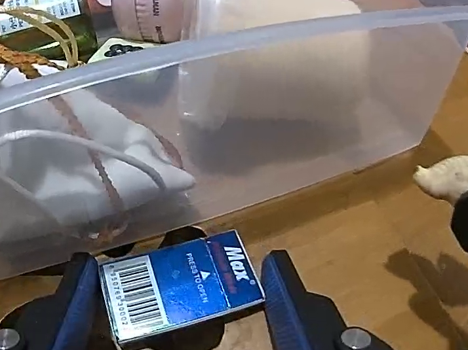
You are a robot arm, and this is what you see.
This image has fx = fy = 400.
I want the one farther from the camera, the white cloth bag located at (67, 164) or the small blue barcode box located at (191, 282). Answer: Looks like the small blue barcode box.
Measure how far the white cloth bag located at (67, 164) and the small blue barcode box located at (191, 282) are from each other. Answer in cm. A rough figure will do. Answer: roughly 5 cm
